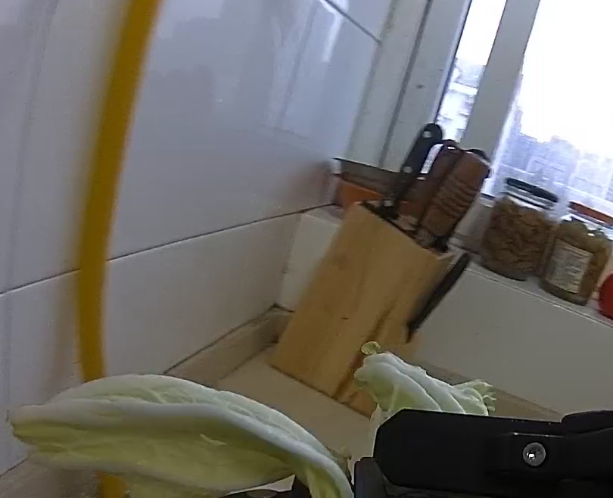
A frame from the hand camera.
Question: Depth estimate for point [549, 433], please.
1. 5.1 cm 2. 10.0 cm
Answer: 2

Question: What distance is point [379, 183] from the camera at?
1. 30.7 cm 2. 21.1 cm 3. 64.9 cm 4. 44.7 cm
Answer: 3

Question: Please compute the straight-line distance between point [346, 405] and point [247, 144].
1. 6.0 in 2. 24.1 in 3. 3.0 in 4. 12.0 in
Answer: 4

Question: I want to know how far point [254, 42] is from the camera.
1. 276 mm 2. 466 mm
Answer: 2

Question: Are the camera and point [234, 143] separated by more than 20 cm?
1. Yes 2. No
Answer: 1

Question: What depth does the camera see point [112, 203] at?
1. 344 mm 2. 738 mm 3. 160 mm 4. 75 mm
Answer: 1

